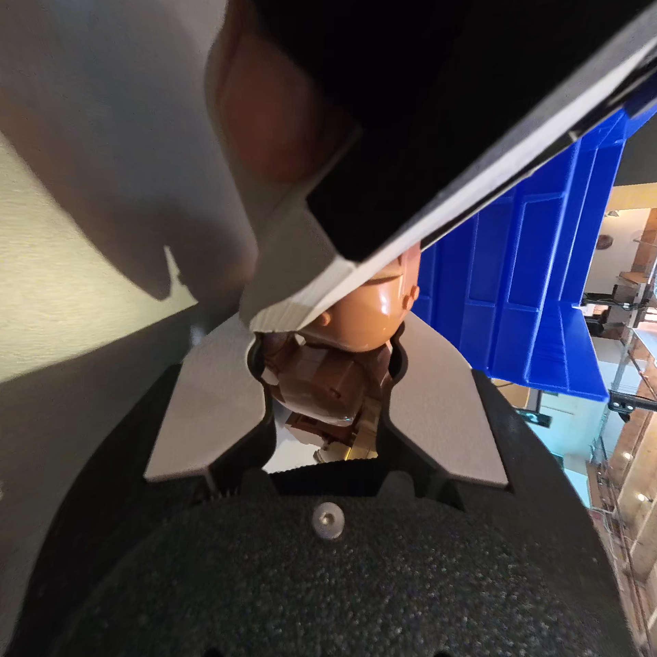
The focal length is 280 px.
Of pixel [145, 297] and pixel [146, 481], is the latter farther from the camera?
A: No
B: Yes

A

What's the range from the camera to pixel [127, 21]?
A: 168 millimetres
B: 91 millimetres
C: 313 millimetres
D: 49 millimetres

B

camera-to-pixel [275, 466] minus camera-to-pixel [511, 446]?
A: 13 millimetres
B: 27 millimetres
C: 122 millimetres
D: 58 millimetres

C

